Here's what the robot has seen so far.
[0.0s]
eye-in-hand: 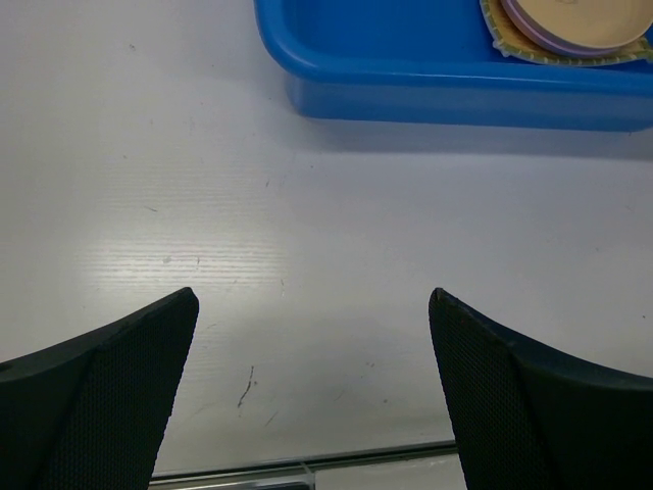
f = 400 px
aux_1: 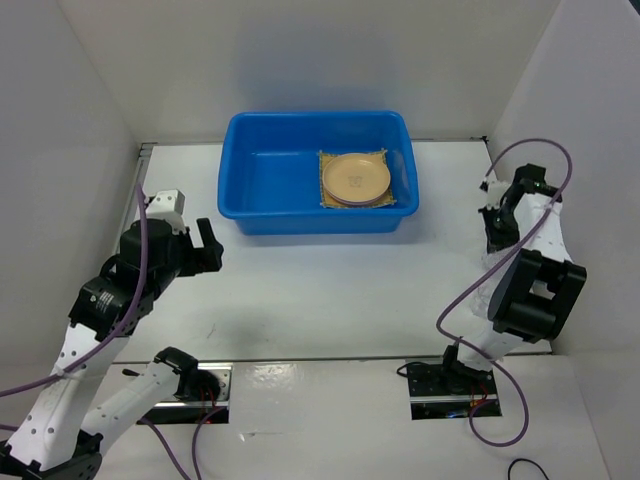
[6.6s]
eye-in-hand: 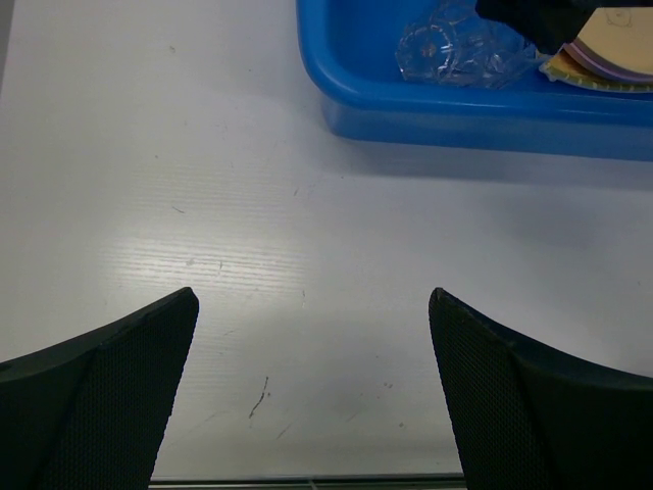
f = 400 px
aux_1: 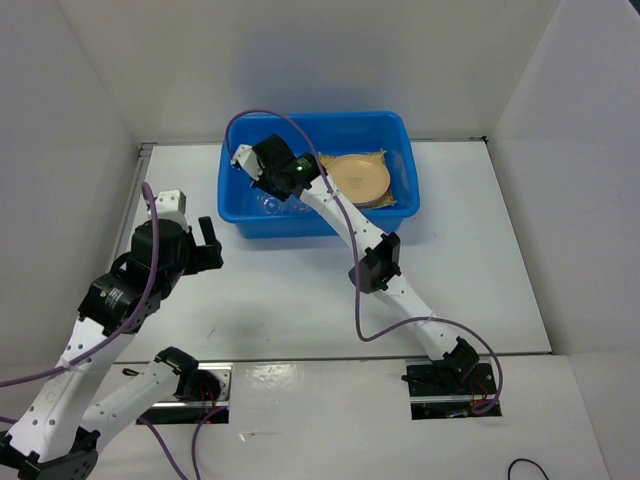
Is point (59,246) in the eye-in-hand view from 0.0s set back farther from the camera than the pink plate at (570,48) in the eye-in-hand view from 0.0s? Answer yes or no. no
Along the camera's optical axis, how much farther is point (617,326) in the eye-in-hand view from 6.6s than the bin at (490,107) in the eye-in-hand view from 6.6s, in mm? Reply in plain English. The distance from the camera to point (617,326) in the eye-in-hand view from 6.6s exceeds that to the bin at (490,107) in the eye-in-hand view from 6.6s by 140 mm.
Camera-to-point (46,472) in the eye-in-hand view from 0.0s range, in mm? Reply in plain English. Point (46,472) in the eye-in-hand view from 0.0s has a depth from the camera of 72 mm.
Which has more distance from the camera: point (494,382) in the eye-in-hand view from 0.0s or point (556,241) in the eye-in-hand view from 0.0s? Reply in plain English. Of point (556,241) in the eye-in-hand view from 0.0s and point (494,382) in the eye-in-hand view from 0.0s, the camera is farther from point (556,241) in the eye-in-hand view from 0.0s.
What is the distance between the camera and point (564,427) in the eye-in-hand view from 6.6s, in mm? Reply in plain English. The depth of point (564,427) in the eye-in-hand view from 6.6s is 63 mm.
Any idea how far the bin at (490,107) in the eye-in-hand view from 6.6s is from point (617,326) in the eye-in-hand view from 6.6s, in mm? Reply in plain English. Taking depth into account, the bin at (490,107) in the eye-in-hand view from 6.6s and point (617,326) in the eye-in-hand view from 6.6s are 303 mm apart.
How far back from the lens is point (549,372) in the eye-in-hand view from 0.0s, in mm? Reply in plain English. Along the camera's viewing axis, point (549,372) in the eye-in-hand view from 0.0s is 72 mm out.
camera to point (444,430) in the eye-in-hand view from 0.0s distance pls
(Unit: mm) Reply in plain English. Point (444,430) in the eye-in-hand view from 0.0s appears at a camera distance of 407 mm.
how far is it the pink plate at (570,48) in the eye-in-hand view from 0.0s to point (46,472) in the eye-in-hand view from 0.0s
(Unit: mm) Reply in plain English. The actual distance between the pink plate at (570,48) in the eye-in-hand view from 0.0s and point (46,472) in the eye-in-hand view from 0.0s is close to 555 mm.
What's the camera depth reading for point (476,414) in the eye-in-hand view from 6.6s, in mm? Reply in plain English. The camera depth at point (476,414) in the eye-in-hand view from 6.6s is 100 mm.
